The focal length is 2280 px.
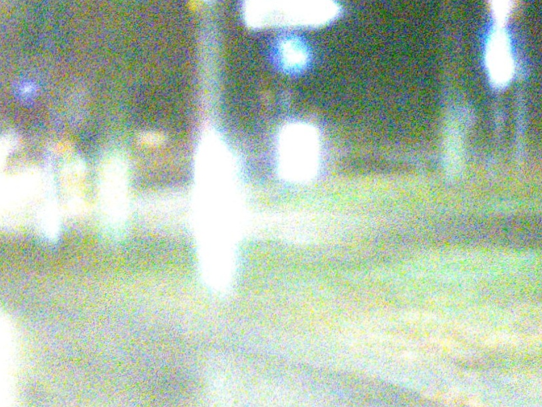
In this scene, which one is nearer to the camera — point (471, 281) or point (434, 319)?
point (434, 319)

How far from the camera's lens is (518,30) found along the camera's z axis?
46.4 m

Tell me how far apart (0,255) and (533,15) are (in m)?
24.6

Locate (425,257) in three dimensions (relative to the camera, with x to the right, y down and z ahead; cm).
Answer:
(142, 49, 2106)

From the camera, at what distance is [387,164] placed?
119ft

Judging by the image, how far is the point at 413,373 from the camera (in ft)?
40.9

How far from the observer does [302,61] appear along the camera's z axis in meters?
36.5

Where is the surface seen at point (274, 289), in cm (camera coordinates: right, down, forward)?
(3, 68, 1817)

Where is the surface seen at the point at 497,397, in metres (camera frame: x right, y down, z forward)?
(1.12, 0.95, 11.33)

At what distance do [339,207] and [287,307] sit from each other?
15.1 m

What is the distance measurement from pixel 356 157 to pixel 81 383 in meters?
23.6

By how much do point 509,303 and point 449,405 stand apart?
4.49 m

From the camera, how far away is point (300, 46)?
36464mm

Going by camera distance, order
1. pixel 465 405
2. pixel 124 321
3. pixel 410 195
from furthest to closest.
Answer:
pixel 410 195, pixel 124 321, pixel 465 405

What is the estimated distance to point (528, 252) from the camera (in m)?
20.4

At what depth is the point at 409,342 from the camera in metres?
13.5

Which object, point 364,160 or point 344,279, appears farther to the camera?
point 364,160

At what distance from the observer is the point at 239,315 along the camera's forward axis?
15632 mm

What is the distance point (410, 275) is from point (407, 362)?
654 cm

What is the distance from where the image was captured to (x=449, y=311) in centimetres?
1554

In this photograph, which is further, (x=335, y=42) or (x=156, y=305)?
(x=335, y=42)

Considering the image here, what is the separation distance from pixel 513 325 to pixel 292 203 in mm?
19121

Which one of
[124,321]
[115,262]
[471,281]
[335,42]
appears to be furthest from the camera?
[335,42]
